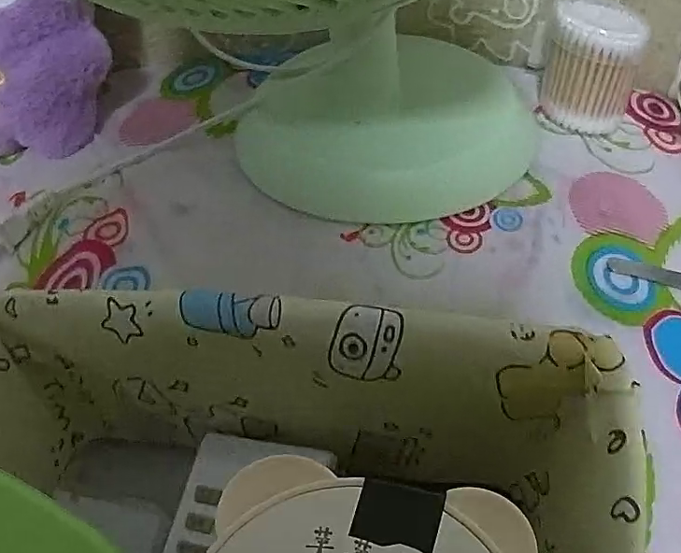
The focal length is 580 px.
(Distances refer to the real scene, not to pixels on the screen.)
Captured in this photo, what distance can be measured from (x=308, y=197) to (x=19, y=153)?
0.248 meters

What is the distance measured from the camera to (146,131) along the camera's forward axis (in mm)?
365

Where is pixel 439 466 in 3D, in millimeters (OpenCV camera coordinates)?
(31, 58, 168)

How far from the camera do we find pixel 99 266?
0.291 meters

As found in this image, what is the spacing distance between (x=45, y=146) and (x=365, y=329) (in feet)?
1.068

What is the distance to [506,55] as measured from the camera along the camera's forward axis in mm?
381

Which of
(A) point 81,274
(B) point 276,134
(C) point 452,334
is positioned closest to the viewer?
(C) point 452,334

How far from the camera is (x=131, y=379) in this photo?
160 millimetres

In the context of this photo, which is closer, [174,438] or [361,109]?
[174,438]

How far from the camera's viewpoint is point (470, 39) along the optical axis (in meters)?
0.379

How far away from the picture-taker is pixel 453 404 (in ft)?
0.459

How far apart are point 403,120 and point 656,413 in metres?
0.193

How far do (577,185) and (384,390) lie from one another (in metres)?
0.211

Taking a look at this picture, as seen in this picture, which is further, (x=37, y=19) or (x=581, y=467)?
(x=37, y=19)

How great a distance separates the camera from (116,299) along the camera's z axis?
14.6 centimetres

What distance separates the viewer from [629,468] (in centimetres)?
10.5

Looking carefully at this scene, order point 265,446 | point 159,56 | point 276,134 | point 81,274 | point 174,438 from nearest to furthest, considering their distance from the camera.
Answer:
point 265,446 < point 174,438 < point 81,274 < point 276,134 < point 159,56

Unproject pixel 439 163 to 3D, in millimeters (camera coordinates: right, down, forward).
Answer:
(49, -59, 289)

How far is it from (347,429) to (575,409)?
0.214 feet

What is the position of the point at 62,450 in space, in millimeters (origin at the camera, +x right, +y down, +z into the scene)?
(-105, 60, 191)

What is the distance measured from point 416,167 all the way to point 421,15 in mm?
156

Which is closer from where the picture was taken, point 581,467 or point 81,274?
point 581,467

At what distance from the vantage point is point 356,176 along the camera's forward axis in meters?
0.288
